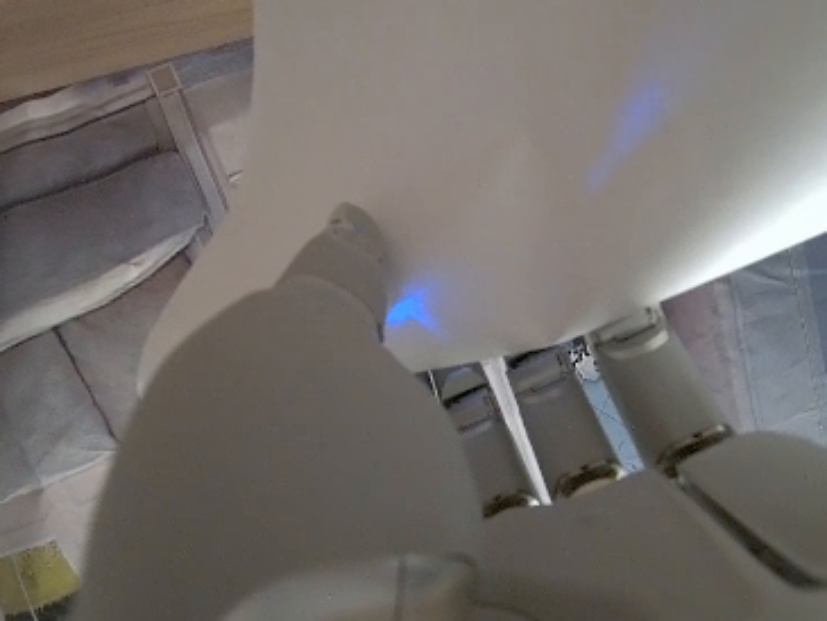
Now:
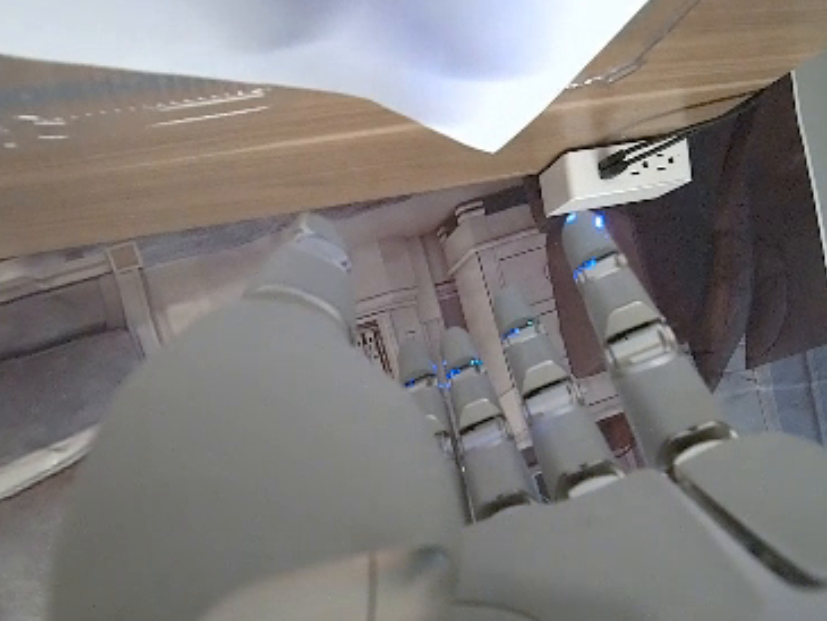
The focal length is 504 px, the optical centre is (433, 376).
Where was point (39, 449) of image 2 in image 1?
[121, 264]
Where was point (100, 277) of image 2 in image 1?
[147, 101]
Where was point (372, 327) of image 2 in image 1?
hidden
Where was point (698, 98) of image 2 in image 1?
out of view
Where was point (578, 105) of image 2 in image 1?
out of view
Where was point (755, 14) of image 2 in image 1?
out of view
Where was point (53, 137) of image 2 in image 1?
out of view
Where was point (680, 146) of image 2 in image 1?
out of view
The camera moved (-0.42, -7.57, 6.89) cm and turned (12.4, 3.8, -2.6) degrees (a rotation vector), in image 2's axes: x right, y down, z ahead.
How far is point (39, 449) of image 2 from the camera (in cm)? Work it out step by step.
Match in image 1: (121, 264)
Lens distortion: small, but non-square pixels can throw off triangulation
Depth by eye ≈ 48.7 cm
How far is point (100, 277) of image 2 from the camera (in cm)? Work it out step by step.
Match in image 1: (147, 101)
Lens distortion: small, but non-square pixels can throw off triangulation
Depth by eye ≈ 50.3 cm
